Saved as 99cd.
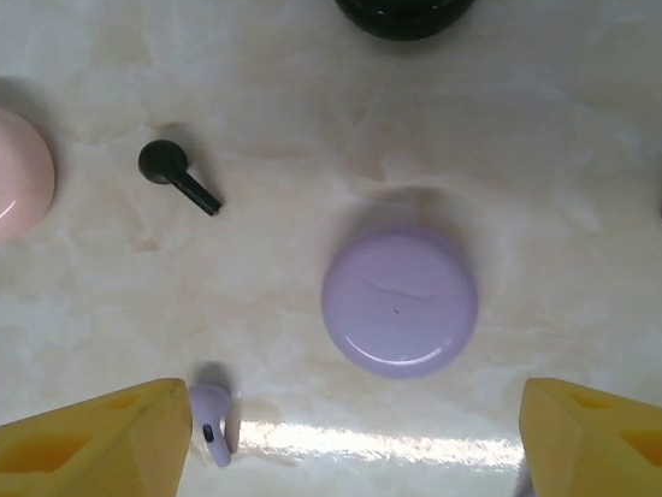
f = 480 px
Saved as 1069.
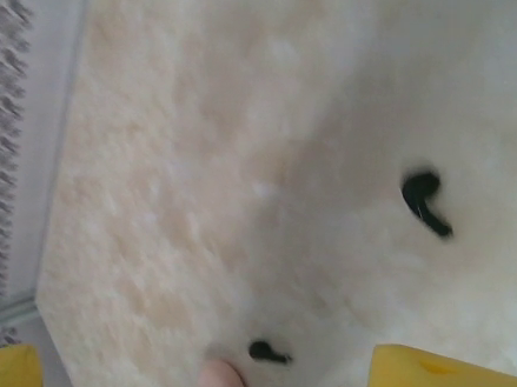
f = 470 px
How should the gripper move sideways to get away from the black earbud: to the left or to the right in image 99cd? right
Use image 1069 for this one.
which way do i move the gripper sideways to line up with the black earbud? right
